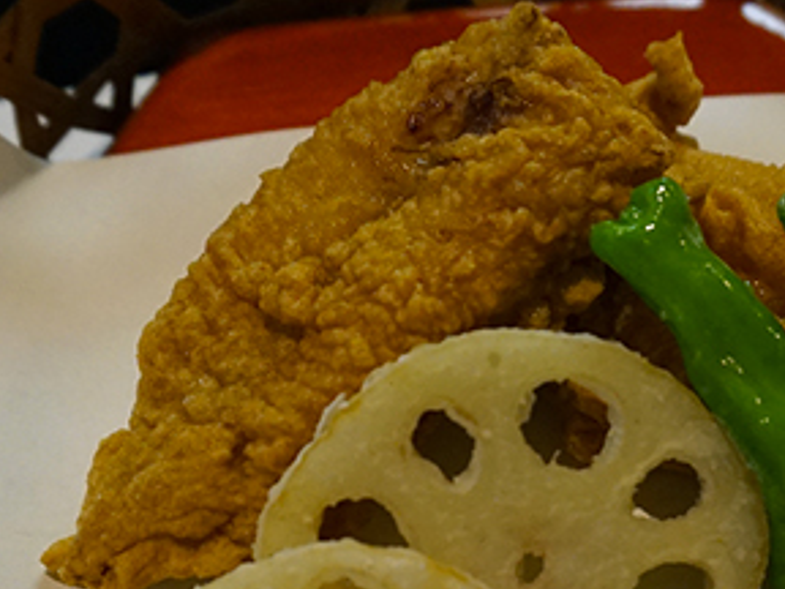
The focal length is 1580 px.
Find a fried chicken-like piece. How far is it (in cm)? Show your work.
Location: (366, 279)
Endpoints: (50, 568), (677, 50)
Span in the image = sqrt((677 - 50)^2 + (568 - 50)^2) = 813 px
Real span ≈ 10.5 cm
Depth = focal length * real span / span in the image = 1580 * 10.5 / 813 = 20.4 cm
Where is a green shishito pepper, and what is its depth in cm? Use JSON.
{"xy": [778, 451], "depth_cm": 18.8}
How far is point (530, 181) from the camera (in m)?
0.202
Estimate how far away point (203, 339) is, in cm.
20.7
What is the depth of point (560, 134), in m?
0.203
